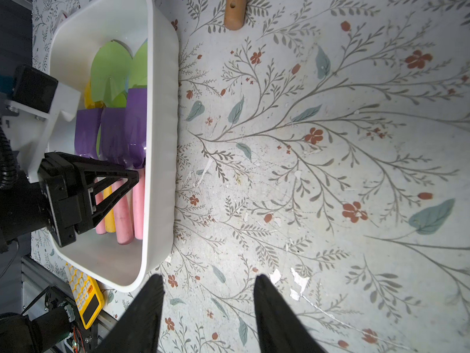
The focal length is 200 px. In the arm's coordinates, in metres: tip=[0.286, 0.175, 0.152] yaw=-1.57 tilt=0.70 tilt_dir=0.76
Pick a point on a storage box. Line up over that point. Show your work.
Storage box: pixel (128, 21)
Where the gripper would land: (276, 226)
Error right in the picture ≈ -0.197 m
Error up in the picture ≈ 0.258 m
Picture right, in the arm's axes = (cos(yaw), sin(yaw)) = (cos(-1.57), sin(-1.57)) = (0.001, -1.000)
Picture up, in the arm's axes = (-sin(yaw), cos(yaw)) = (1.000, 0.001)
Move = error right · picture right + error up · picture up = -0.197 · (0.001, -1.000) + 0.258 · (1.000, 0.001) = (0.258, 0.197) m
Goal = tip + move = (0.286, 0.175) + (0.258, 0.197) = (0.544, 0.372) m
Length of the move = √(0.258² + 0.197²) = 0.325 m
Already lined up (within 0.02 m)? 0.325 ≥ 0.02, so no
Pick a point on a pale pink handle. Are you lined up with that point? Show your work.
Pale pink handle: pixel (137, 223)
Where the gripper would land: (276, 226)
Error right in the picture ≈ -0.214 m
Error up in the picture ≈ -0.020 m
Picture right, in the arm's axes = (cos(yaw), sin(yaw)) = (cos(-1.57), sin(-1.57)) = (0.001, -1.000)
Picture up, in the arm's axes = (-sin(yaw), cos(yaw)) = (1.000, 0.001)
Move = error right · picture right + error up · picture up = -0.214 · (0.001, -1.000) + (-0.020) · (1.000, 0.001) = (-0.020, 0.214) m
Goal = tip + move = (0.286, 0.175) + (-0.020, 0.214) = (0.266, 0.389) m
Length of the move = √((-0.020)² + 0.214²) = 0.215 m
Lined up (within 0.02 m)? 0.215 ≥ 0.02, so no
